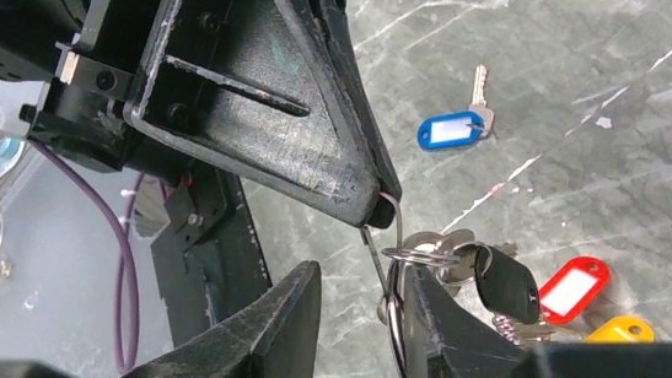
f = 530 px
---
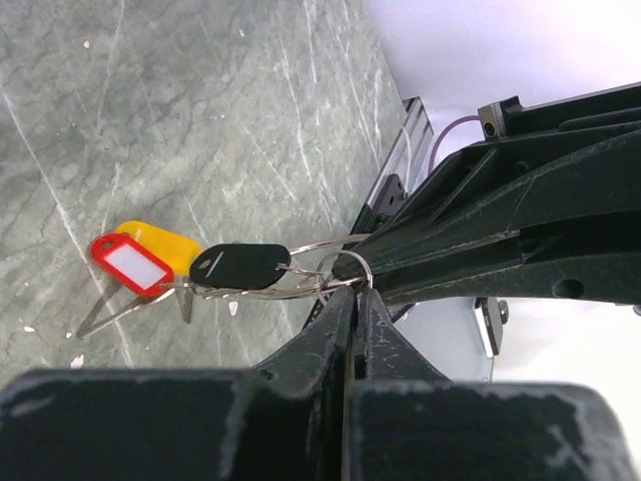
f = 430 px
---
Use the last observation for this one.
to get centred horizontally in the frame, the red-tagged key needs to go right.
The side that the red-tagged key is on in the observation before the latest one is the right.
